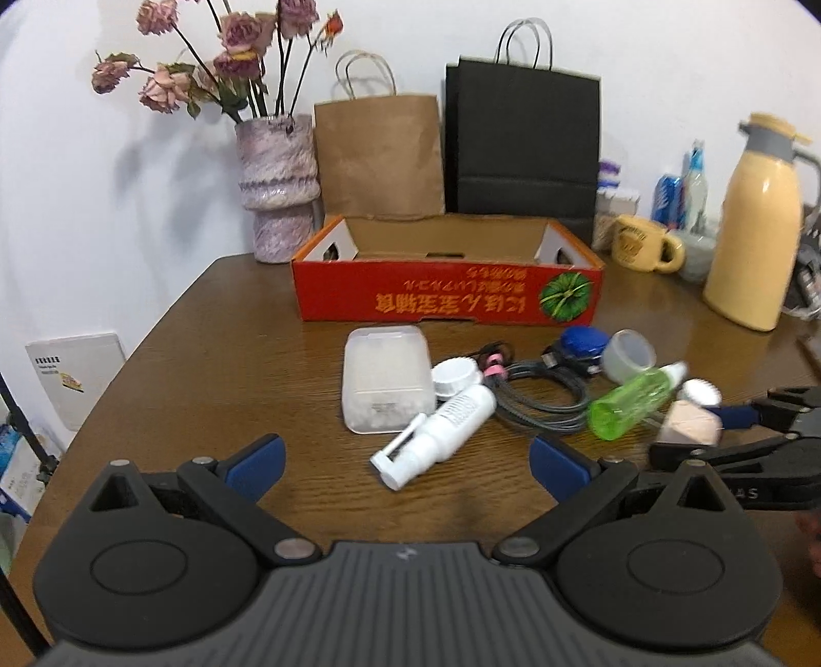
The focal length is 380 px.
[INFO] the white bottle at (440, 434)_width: 33 millimetres
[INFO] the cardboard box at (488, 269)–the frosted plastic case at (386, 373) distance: 168 millimetres
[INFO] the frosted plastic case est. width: 62 millimetres
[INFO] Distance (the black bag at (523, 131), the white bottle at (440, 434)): 514 millimetres
